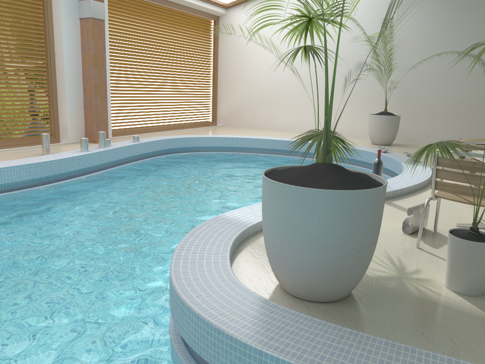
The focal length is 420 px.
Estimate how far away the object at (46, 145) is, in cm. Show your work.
Edges: (45, 133), (45, 155)
Physical size: about 32.8 cm
Size in the image = 155 - 133 = 22 px
Depth = focal length * physical size / size in the image = 420 * 32.8 / 22 = 626.2 cm
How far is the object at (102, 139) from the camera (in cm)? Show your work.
Edges: (101, 131), (102, 148)
Physical size: about 26.5 cm
Size in the image = sqrt((102 - 101)^2 + (148 - 131)^2) = 17 px
Depth = focal length * physical size / size in the image = 420 * 26.5 / 17 = 654.7 cm
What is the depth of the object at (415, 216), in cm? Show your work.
Edges: (429, 204), (404, 233)
Physical size: about 31.2 cm
Size in the image = sqrt((429 - 404)^2 + (233 - 204)^2) = 38 px
Depth = focal length * physical size / size in the image = 420 * 31.2 / 38 = 344.8 cm
